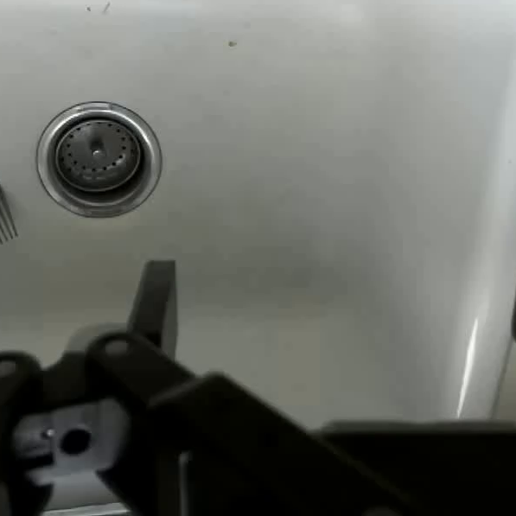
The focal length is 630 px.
How far does the camera sit from the drain at pixel (97, 158)? Answer: 59.5 cm
Width across the drain at pixel (97, 158), please. Answer: 11.3 cm
